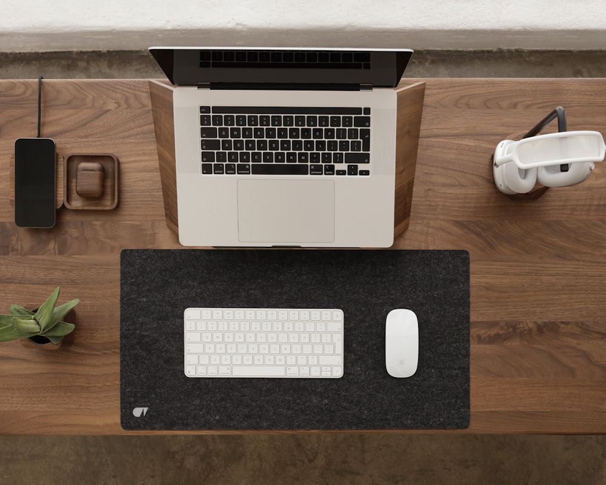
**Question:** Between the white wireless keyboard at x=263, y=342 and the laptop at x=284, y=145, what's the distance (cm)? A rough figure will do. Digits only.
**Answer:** 33

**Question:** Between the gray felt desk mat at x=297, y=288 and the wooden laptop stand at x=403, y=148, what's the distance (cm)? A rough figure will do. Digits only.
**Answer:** 30

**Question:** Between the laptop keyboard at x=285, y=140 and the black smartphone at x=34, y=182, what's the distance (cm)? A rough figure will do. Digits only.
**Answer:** 43

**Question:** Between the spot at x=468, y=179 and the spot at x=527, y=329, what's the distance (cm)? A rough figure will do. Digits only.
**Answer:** 28

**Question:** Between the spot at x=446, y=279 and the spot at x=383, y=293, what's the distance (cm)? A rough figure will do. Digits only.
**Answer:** 11

